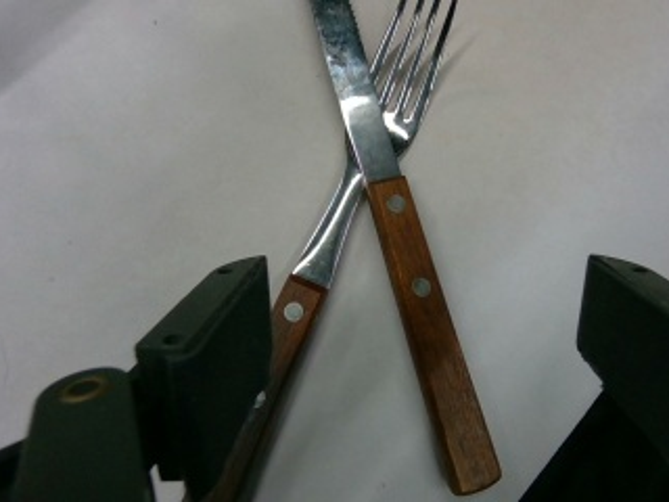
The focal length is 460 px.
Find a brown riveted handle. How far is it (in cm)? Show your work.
Pixel: (442, 369)
Edges: (409, 342), (453, 329)
Apparent size = sqrt((453 - 409)^2 + (342 - 329)^2) = 46 px
Real size ≈ 1.4 cm
Depth = focal length * real size / apparent size = 460 * 1.4 / 46 = 14.0 cm
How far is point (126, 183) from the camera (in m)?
0.149
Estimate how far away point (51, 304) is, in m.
0.140
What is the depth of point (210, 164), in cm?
15.2
